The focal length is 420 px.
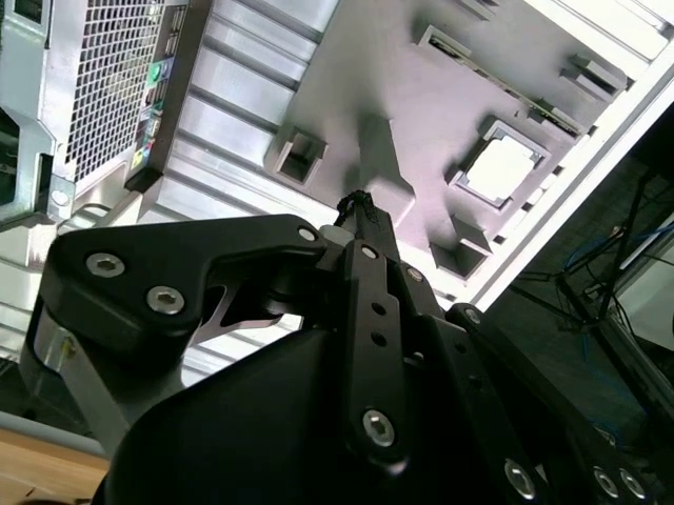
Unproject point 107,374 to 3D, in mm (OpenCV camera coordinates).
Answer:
(-38, 21, 70)

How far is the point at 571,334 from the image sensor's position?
1548 millimetres

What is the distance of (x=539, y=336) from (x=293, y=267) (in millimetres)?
1672

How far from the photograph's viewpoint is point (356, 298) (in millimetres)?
94

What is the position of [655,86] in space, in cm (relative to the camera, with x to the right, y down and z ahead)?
(25.0, -12.7, 32.2)

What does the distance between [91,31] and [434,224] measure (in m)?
0.293

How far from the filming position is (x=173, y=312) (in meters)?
0.073

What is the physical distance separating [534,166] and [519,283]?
3.788ft

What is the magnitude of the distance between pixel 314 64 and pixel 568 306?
130.6 centimetres

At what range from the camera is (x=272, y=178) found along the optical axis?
37.5cm

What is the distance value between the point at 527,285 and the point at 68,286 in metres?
1.492

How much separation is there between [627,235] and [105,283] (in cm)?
137.5

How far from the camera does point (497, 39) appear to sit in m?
0.302

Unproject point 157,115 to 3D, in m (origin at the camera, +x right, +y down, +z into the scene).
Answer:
(-0.137, -0.103, 0.319)

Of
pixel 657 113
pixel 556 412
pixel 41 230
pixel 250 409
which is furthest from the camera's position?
pixel 657 113

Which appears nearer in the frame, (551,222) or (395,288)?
(395,288)

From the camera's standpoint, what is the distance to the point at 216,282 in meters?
0.095

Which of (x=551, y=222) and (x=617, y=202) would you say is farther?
(x=617, y=202)

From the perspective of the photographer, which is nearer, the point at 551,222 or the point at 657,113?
the point at 657,113

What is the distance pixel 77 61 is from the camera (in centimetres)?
19.0

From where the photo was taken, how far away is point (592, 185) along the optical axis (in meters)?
0.365

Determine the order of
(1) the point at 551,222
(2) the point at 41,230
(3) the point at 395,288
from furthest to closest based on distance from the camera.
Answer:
(1) the point at 551,222, (2) the point at 41,230, (3) the point at 395,288

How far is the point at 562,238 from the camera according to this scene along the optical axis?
133.9 cm
